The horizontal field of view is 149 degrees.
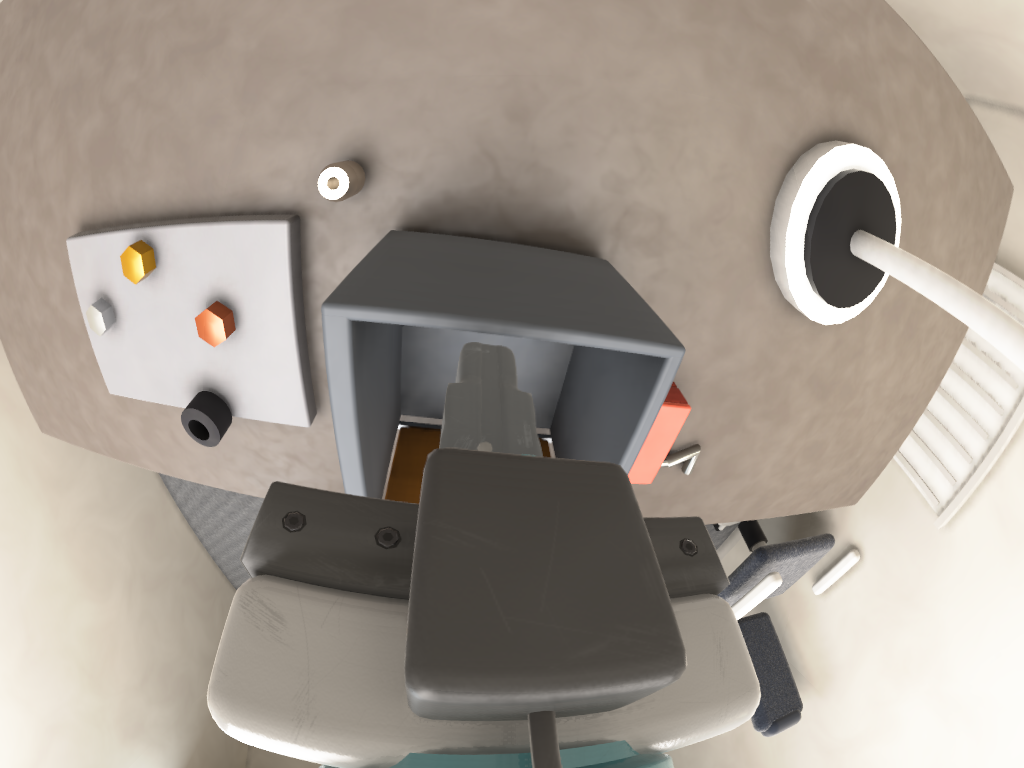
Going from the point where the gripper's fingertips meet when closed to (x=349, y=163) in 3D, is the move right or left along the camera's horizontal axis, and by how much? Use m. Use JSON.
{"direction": "left", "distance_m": 0.107}

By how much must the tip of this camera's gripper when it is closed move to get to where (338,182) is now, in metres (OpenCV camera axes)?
(-0.120, -0.149, 0.095)

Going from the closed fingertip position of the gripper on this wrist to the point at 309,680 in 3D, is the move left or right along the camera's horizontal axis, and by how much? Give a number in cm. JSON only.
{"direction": "left", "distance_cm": 1.7}

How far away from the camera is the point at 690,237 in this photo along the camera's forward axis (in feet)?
1.000

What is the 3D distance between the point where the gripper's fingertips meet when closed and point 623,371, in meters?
0.112

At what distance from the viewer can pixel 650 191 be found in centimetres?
28.2

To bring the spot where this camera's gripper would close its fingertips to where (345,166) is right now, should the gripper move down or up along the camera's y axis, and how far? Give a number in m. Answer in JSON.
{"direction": "up", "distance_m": 0.148}

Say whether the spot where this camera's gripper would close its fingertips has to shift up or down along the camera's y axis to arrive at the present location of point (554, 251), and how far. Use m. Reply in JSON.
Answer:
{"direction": "up", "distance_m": 0.097}

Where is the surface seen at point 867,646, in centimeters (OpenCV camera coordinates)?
(147.8, 109.1, 88.6)

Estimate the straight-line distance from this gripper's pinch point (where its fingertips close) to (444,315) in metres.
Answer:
0.031

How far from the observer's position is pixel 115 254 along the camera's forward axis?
0.756ft

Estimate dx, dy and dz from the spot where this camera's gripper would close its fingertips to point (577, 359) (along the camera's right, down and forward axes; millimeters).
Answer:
(67, -17, 173)

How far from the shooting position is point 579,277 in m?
0.243

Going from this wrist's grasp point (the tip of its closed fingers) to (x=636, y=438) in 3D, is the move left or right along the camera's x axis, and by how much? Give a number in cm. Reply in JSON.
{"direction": "right", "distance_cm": 8.2}

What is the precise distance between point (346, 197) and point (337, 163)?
27 millimetres

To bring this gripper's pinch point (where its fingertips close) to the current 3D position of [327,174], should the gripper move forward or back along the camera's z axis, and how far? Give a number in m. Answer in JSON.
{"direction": "forward", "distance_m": 0.070}

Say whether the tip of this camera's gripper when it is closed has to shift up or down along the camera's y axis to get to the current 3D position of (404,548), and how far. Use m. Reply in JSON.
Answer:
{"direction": "down", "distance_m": 0.033}

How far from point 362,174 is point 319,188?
0.037 meters

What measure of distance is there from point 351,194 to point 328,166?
28 millimetres

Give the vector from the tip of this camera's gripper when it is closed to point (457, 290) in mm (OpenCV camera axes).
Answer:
(-15, -42, 31)
